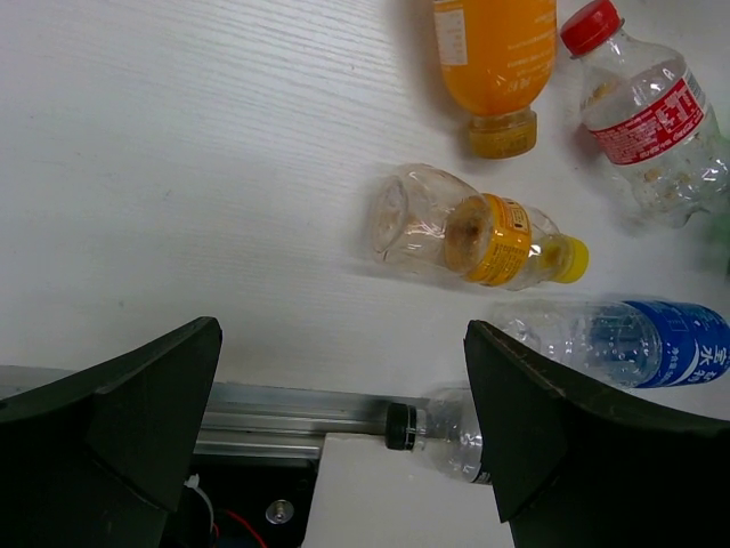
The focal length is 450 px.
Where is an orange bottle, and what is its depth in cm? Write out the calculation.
Location: (497, 46)
Edge pixels: (445, 79), (548, 79)
Size in pixels = 548 − 445 = 103 px
Real size ≈ 5.5 cm
Depth = focal length × real size / size in pixels = 450 × 5.5 / 103 = 24.0 cm
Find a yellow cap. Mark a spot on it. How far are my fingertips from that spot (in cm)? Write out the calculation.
Where the fingertips would meet: pixel (340, 328), depth ≈ 14.9 cm
Yellow cap: pixel (574, 271), depth ≈ 29.2 cm
Forward = object depth − fingertip depth = 29.2 − 14.9 = 14.3 cm
Right of the fingertips ≈ 14.8 cm
Down from the fingertips ≈ -2.2 cm
Distance = √(forward² + right² + down²) = √(14.3² + 14.8² + (-2.2)²) = 20.7 cm
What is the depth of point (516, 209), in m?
0.26
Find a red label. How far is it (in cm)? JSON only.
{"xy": [657, 128], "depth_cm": 26.6}
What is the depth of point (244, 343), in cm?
28.9
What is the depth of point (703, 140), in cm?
27.1
